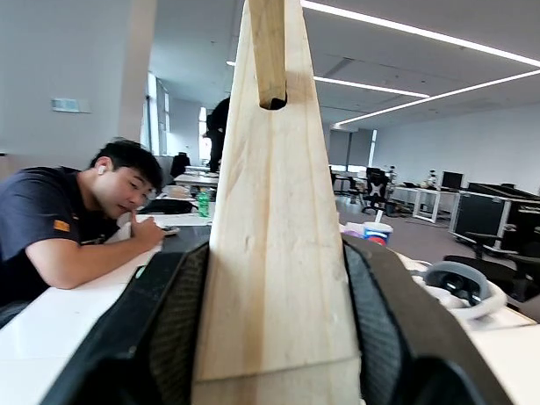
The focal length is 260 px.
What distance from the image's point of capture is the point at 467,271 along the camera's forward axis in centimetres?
66.6

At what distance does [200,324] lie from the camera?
0.224 feet

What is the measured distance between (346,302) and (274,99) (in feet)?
0.262

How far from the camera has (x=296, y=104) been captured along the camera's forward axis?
10.8 cm

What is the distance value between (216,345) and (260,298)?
0.016 m

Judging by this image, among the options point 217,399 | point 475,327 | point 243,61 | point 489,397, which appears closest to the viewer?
point 489,397

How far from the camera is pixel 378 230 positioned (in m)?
0.874

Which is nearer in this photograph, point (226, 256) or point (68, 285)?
point (226, 256)

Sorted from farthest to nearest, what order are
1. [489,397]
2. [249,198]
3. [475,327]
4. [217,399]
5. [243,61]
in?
[475,327] → [243,61] → [249,198] → [217,399] → [489,397]

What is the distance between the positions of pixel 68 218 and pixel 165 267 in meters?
0.841

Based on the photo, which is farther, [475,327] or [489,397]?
[475,327]

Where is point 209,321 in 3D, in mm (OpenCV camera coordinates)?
(-16, 32, 68)

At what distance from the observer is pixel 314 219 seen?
0.273 feet

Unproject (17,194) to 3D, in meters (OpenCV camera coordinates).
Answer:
(-0.648, -0.019, 0.690)

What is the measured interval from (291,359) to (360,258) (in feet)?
0.101

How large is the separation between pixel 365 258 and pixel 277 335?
3.0 cm

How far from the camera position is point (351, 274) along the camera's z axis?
7.2 cm

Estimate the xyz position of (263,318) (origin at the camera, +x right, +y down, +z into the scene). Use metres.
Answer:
(-0.002, 0.031, 0.068)

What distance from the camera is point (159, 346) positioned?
2.07 inches

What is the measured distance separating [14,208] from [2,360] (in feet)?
1.407

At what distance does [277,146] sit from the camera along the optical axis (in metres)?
0.098

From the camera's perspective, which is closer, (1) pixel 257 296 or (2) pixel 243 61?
(1) pixel 257 296

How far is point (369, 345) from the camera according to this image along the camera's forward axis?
59 mm
